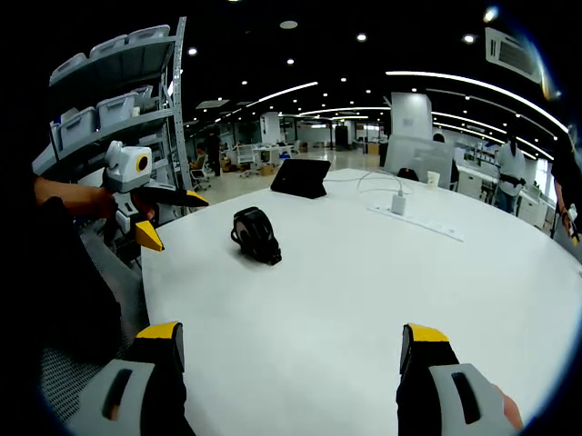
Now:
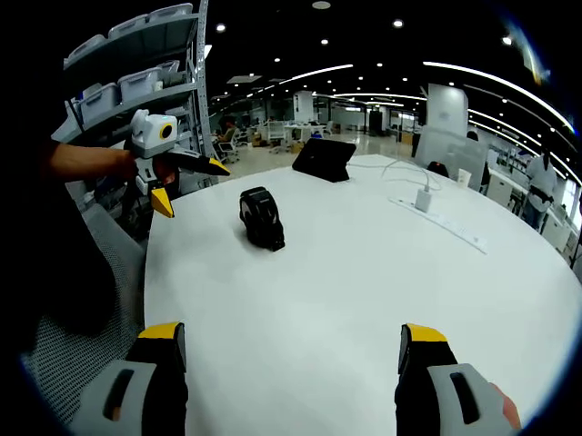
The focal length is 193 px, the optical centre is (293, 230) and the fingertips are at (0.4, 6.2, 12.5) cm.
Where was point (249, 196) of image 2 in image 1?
[245, 216]
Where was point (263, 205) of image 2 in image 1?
[259, 223]
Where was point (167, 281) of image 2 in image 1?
[168, 306]
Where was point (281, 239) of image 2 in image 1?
[277, 254]
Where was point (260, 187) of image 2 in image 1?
[253, 207]
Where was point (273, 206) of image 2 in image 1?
[268, 223]
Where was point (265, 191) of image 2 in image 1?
[258, 210]
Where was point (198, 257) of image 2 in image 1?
[199, 279]
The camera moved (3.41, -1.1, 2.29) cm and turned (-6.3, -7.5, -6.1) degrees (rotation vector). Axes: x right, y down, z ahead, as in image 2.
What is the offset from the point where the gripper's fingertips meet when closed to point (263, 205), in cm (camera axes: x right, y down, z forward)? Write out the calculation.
Match in image 1: (259, 223)
Lens distortion: small
Corrected for the turn = (259, 223) rotated by (6.3, 7.5, 6.1) degrees = (286, 200)
Parallax in x = 286 − 263 = 23 px
Pixels from centre = 286 − 293 = -7 px
Depth = (focal length × move right − pixels from centre × move ahead) / parallax = (193 × 3.41 − (-7) × 2.29) / 23 = (658.13 − (-16.03)) / 23 = 674.16 / 23 = 29.3 cm
Right of the camera = (x − centre x) × depth / focal length = (263 − 293) × 29.3 / 193 = -4.6 cm
Down from the camera = (y − centre y) × depth / focal length = (205 − 230) × 29.3 / 193 = -3.8 cm
Offset = (right, down, depth) − fingertips = (-4.6, -3.8, 29.3) − (0.4, 6.2, 12.5) = (-5.0, -10.0, 16.8) cm
Between the fingers? no
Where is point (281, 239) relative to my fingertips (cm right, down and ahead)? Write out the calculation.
Match in image 1: (277, 254)
Lens distortion: small
Corrected for the turn = (277, 254) rotated by (6.3, 7.5, 6.1) degrees = (301, 232)
Parallax in x = 301 − 281 = 20 px
Pixels from centre = 301 − 293 = 8 px
Depth = (focal length × move right − pixels from centre × move ahead) / parallax = (193 × 3.41 − 8 × 2.29) / 20 = (658.13 − 18.32) / 20 = 639.81 / 20 = 32.0 cm
Right of the camera ≈ -2.1 cm
Down from the camera ≈ 1.6 cm
Offset = (right, down, depth) − fingertips = (-2.1, 1.6, 32.0) − (0.4, 6.2, 12.5) = (-2.5, -4.6, 19.5) cm
Between the fingers? no
